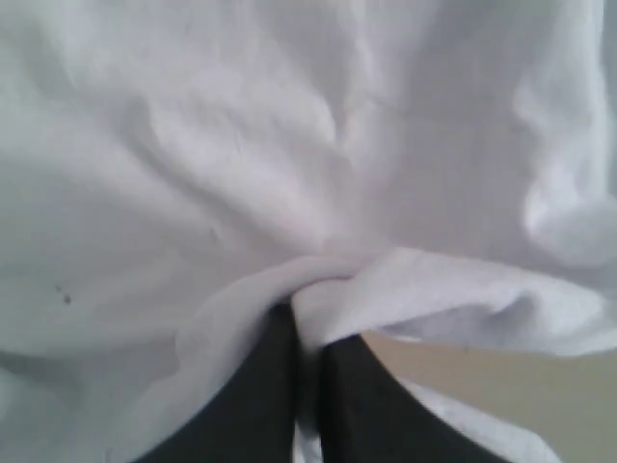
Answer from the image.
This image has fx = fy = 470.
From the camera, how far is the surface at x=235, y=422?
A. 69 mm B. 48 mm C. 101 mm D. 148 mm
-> A.
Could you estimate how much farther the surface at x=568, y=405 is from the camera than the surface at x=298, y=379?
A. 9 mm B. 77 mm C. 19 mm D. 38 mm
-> B.
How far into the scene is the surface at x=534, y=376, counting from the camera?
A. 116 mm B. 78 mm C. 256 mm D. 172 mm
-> D.
